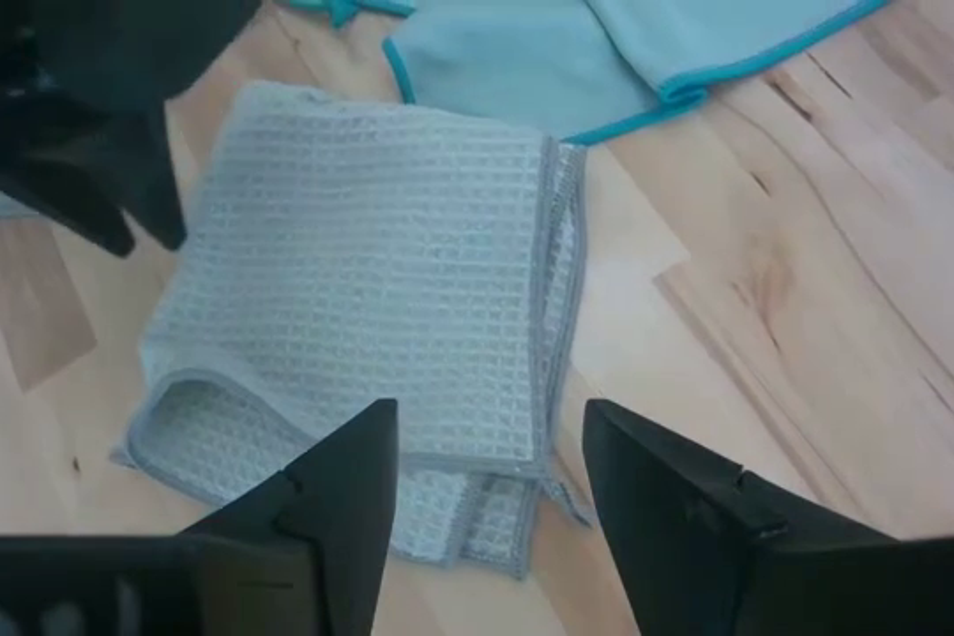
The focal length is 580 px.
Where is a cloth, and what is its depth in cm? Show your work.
Position in the image: (377, 280)
Edge pixels: (171, 285), (564, 362)
Span in pixels = √((564 − 171)² + (362 − 285)²) = 400 px
Physical span ≈ 18.4 cm
Distance = focal length × physical span ÷ span in pixels = 580 × 18.4 ÷ 400 = 26.7 cm
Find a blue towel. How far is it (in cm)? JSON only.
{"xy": [585, 69], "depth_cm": 27.6}
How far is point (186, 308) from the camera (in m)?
0.263
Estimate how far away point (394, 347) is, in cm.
25.3
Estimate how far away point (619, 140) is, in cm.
26.8
